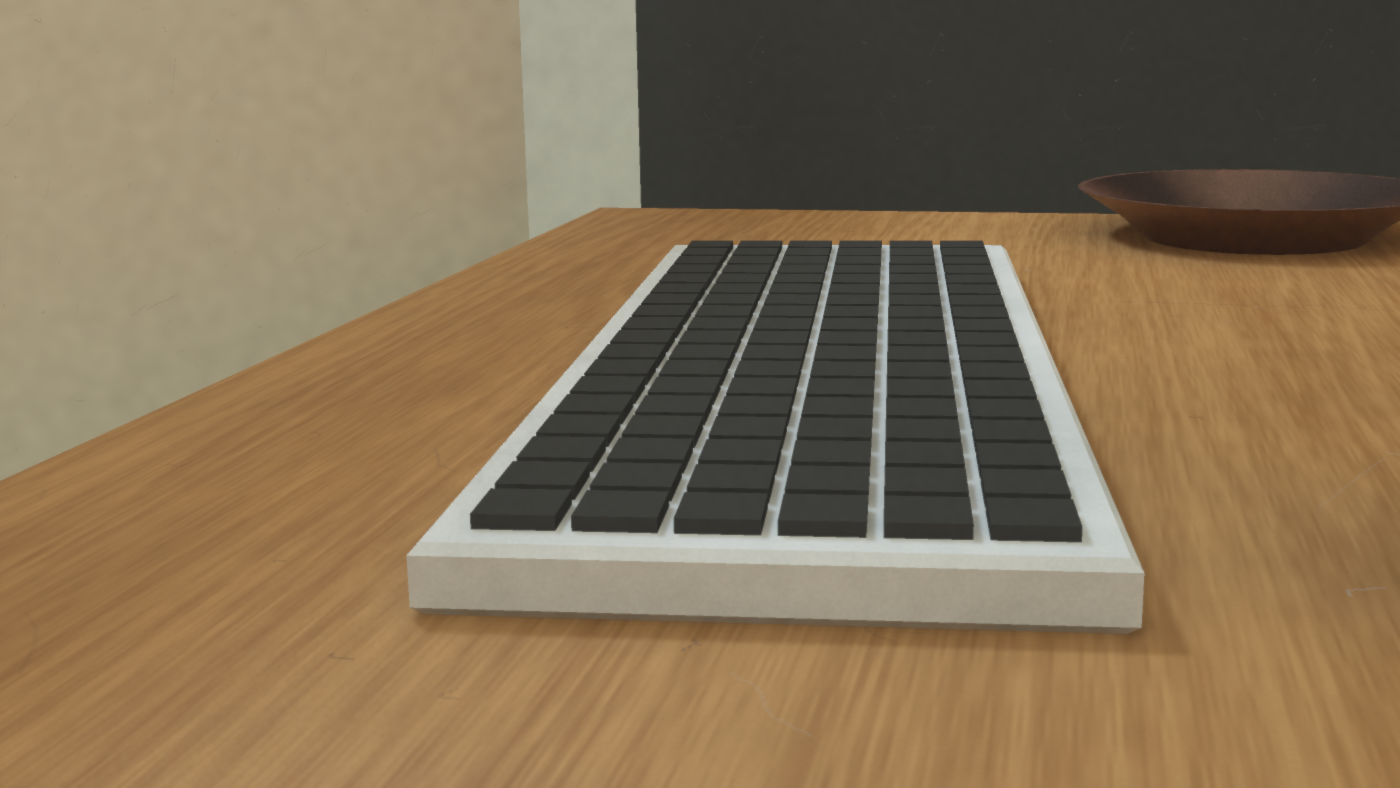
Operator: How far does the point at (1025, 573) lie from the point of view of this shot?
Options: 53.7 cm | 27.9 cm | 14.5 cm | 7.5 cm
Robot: 27.9 cm
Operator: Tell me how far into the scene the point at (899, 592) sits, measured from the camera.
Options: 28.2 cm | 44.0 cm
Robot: 28.2 cm
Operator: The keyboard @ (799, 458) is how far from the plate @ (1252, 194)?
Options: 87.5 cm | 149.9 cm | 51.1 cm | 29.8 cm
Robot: 51.1 cm
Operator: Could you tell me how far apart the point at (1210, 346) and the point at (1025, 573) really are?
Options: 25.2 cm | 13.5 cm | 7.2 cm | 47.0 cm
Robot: 25.2 cm
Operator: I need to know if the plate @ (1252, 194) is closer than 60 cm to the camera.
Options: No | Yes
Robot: No
